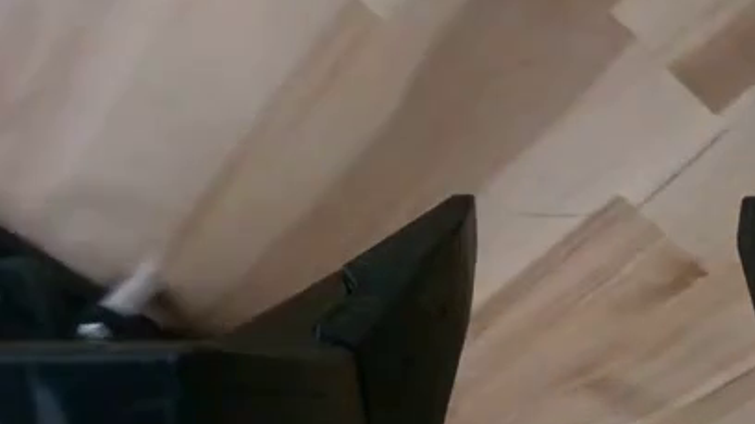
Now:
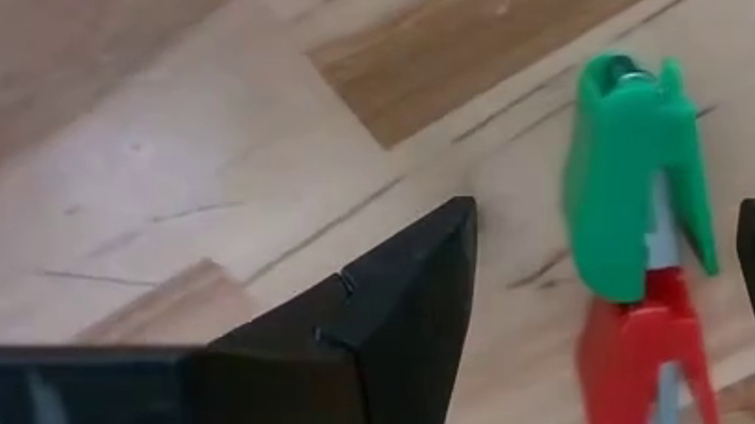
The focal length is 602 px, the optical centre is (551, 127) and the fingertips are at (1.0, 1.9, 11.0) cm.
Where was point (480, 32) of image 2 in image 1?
out of view
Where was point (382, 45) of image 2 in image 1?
[709, 54]
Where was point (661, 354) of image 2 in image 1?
out of view
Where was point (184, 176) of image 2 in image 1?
[603, 149]
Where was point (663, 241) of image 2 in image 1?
out of view
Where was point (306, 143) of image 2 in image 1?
[669, 118]
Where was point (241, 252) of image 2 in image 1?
[635, 188]
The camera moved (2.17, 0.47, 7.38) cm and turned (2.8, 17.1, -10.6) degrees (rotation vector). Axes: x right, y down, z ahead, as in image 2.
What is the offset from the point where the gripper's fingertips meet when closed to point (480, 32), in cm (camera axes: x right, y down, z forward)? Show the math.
Match in image 1: out of view, so can't triangulate
Estimated depth: about 9.3 cm
Right of the camera = (x - centre x) * depth / focal length = (480 - 551) * 9.3 / 602 = -1.1 cm
Down from the camera = (y - centre y) * depth / focal length = (32 - 127) * 9.3 / 602 = -1.5 cm
Offset = (right, down, depth) - fingertips = (-1.1, -1.5, 9.3) - (1.0, 1.9, 11.0) = (-2.1, -3.4, -1.7) cm
Is that point where the fingertips would close? no
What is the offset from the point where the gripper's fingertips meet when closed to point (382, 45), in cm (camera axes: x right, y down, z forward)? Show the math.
Match in image 1: (709, 54)
Lens distortion: small
Corrected for the turn = (709, 54) rotated by (-2.8, -17.1, 10.6) degrees = (534, 99)
Disparity in x = 534 - 382 = 152 px
Pixels from centre = 534 - 551 = -17 px
Depth = (focal length * move right - pixels from centre * move ahead) / disparity = (602 * 2.17 - (-17) * 7.38) / 152 = (1306.34 - (-125.46)) / 152 = 1431.8 / 152 = 9.4 cm
Right of the camera = (x - centre x) * depth / focal length = (382 - 551) * 9.4 / 602 = -2.6 cm
Down from the camera = (y - centre y) * depth / focal length = (45 - 127) * 9.4 / 602 = -1.3 cm
Offset = (right, down, depth) - fingertips = (-2.6, -1.3, 9.4) - (1.0, 1.9, 11.0) = (-3.6, -3.2, -1.6) cm
Is that point where the fingertips would close? no
